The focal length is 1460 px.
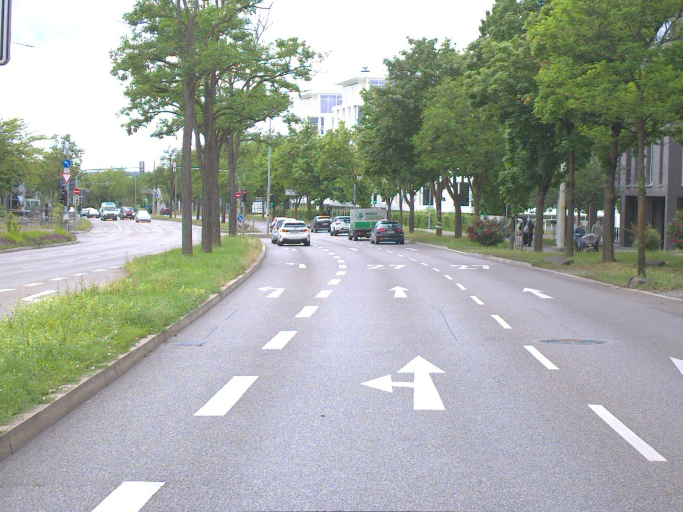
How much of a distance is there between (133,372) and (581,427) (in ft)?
17.7

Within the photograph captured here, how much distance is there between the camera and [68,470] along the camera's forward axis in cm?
930

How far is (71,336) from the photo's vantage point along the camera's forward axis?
14.8 metres

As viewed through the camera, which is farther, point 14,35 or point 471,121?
point 471,121

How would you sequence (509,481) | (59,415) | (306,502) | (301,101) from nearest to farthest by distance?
(306,502) < (509,481) < (59,415) < (301,101)

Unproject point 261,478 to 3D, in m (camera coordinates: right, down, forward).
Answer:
(-0.49, 1.36, 8.99)

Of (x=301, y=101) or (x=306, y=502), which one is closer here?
(x=306, y=502)

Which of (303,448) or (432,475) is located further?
(303,448)

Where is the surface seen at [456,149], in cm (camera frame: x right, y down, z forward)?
(596, -545, 7562)

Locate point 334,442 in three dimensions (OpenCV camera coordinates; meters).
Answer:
(-0.05, 1.32, 10.42)

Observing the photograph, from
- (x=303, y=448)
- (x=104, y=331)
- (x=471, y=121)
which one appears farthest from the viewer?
(x=471, y=121)

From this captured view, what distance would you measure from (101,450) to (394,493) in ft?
8.30

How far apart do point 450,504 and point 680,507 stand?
126cm

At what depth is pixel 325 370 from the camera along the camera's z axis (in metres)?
15.5

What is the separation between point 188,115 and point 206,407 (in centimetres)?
4285

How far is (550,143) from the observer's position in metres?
59.2

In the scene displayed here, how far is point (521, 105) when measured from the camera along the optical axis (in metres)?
52.6

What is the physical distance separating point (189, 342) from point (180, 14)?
27912mm

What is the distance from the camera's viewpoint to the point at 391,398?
13.0 m

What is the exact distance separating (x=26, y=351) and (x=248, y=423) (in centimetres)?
313

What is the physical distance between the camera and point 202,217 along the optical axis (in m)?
45.2

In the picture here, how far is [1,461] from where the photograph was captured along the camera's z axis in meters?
9.15

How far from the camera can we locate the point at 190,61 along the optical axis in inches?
2151
